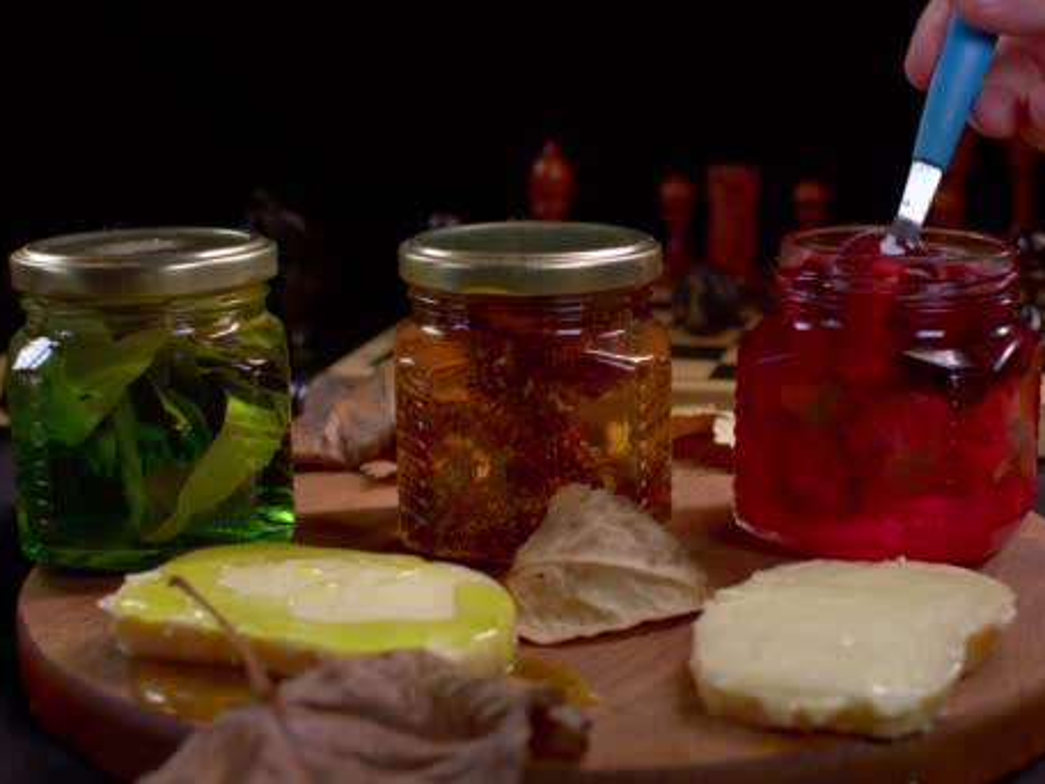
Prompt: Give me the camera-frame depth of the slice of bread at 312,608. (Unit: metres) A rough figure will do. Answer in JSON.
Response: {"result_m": 0.58}

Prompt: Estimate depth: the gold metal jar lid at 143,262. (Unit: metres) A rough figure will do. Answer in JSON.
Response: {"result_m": 0.62}

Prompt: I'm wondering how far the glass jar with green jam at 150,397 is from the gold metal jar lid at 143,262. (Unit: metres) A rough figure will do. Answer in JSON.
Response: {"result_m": 0.03}

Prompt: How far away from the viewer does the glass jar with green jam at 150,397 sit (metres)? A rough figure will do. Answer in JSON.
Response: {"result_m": 0.63}

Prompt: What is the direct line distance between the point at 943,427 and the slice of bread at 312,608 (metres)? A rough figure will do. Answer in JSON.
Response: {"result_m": 0.16}

